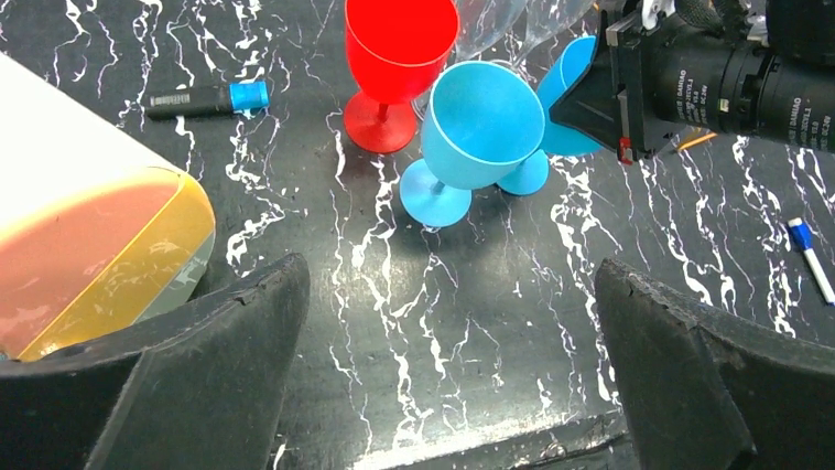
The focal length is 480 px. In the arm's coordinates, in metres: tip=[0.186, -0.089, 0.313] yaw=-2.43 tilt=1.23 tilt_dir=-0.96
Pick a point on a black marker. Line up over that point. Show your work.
Black marker: pixel (203, 103)
Going straight down, the gripper lands at: (361, 338)
Error right in the image ≈ -0.160 m
Error up in the image ≈ 0.204 m
Image right, in the arm's axes = (cos(yaw), sin(yaw)) = (cos(-2.43), sin(-2.43)) = (-0.757, -0.653)
Image up, in the arm's axes = (-sin(yaw), cos(yaw)) = (0.653, -0.757)
Move = error right × image right + error up × image up = -0.160 × (-0.757, -0.653) + 0.204 × (0.653, -0.757) = (0.254, -0.050) m
Target = tip + move = (0.186, -0.089) + (0.254, -0.050) = (0.440, -0.139) m
Length of the move = √(0.254² + (-0.050)²) = 0.259 m
Lined up before moving (within 0.02 m)? 0.259 ≥ 0.02, so no
